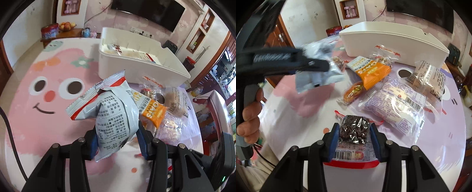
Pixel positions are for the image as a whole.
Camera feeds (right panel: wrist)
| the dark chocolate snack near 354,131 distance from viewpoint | 11.0 cm |
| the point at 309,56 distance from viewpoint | 11.2 cm |
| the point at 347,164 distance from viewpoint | 8.9 cm |
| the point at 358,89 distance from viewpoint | 15.7 cm |
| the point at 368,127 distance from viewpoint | 11.3 cm |
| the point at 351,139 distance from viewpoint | 10.5 cm |
